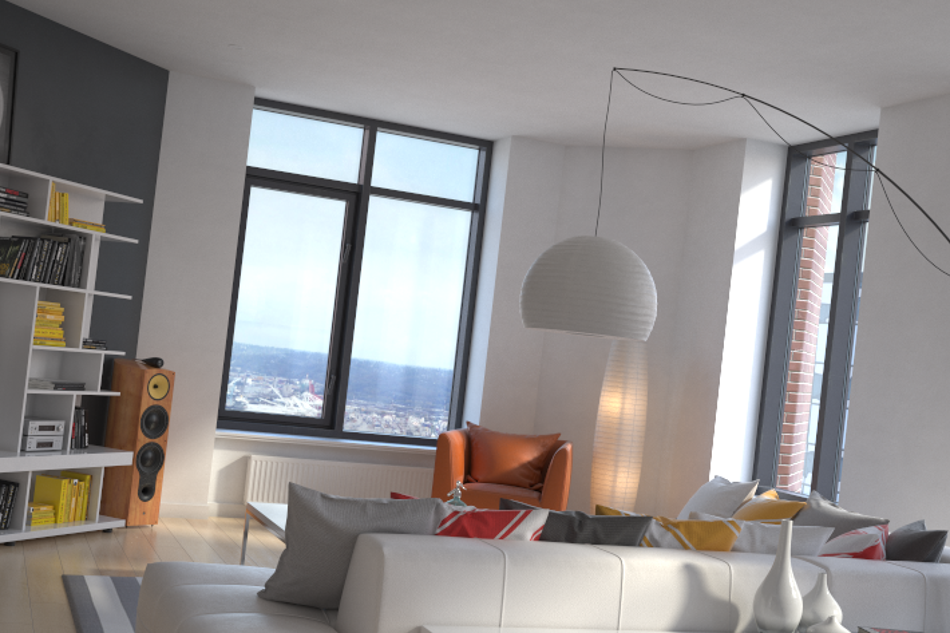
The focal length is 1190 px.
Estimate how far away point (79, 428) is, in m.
7.11
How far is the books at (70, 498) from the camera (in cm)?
704.3
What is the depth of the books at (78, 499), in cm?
714.5
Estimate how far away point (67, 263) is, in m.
6.93
